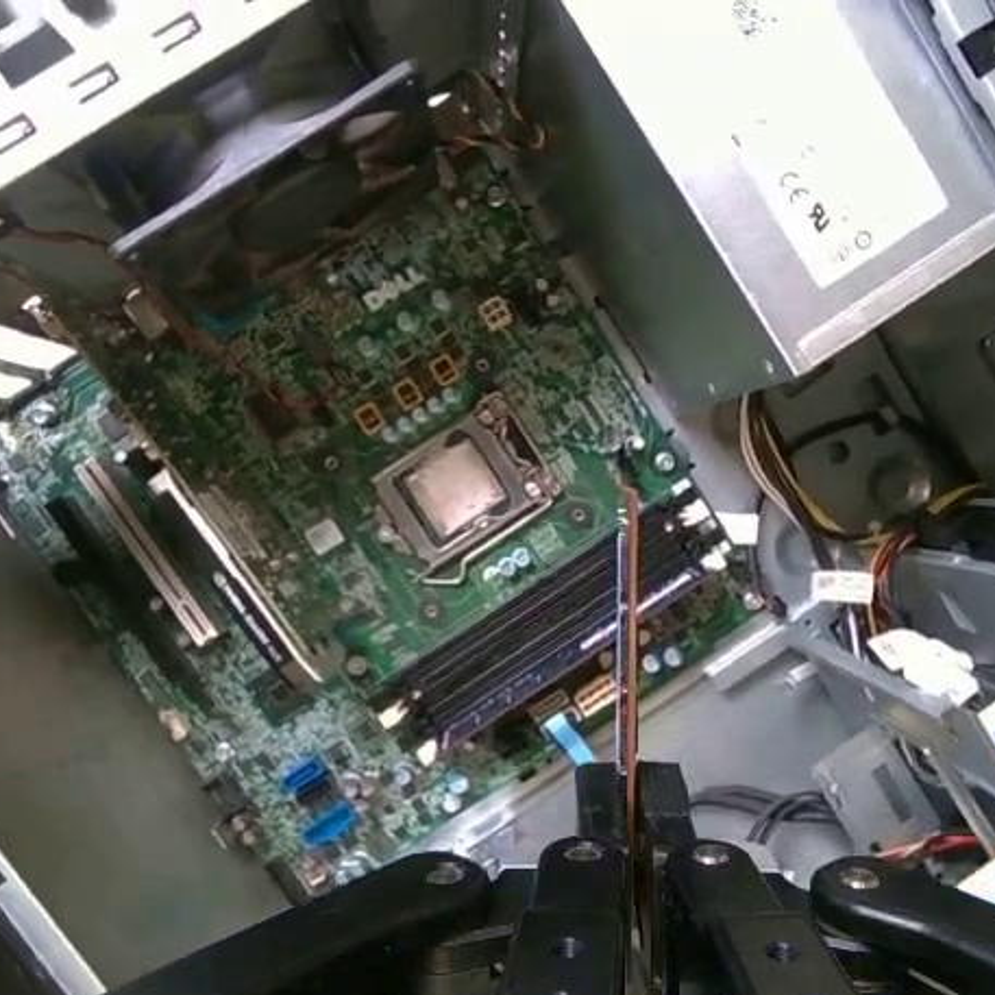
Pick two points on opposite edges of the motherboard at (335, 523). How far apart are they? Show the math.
Actual size: about 24.3 cm
Opposite edges: (118, 660), (611, 352)
Size in the image = sqrt((611 - 118)^2 + (660 - 352)^2) = 581 px
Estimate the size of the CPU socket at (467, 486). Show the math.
Actual size: about 6.6 cm
Opposite edges: (399, 534), (529, 443)
Size in the image = sqrt((529 - 399)^2 + (534 - 443)^2) = 159 px
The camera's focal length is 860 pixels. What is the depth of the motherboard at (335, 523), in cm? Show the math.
Distance = focal length * actual size / size in the image = 860 * 24.3 / 581 = 36.0 cm
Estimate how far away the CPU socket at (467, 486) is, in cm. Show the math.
Distance = focal length * actual size / size in the image = 860 * 6.6 / 159 = 35.7 cm
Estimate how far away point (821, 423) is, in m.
0.39
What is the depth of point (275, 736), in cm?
36.3
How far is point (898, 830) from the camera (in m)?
0.34
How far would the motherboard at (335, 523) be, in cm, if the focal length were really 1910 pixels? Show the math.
Distance = focal length * actual size / size in the image = 1910 * 24.3 / 581 = 79.9 cm
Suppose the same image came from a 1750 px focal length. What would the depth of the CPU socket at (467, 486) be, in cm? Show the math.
Distance = focal length * actual size / size in the image = 1750 * 6.6 / 159 = 72.6 cm
